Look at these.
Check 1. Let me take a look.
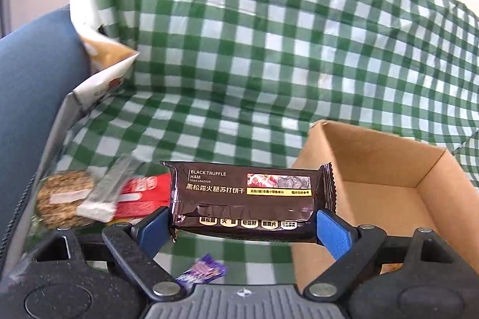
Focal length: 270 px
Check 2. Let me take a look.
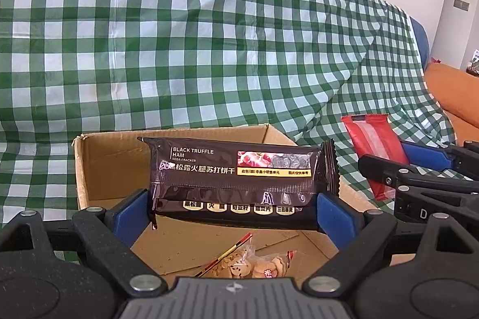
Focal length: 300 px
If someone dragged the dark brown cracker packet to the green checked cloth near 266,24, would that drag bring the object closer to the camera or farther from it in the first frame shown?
Farther.
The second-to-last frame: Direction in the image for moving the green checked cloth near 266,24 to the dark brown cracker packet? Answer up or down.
Down.
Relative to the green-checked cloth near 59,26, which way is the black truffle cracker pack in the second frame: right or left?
Right.
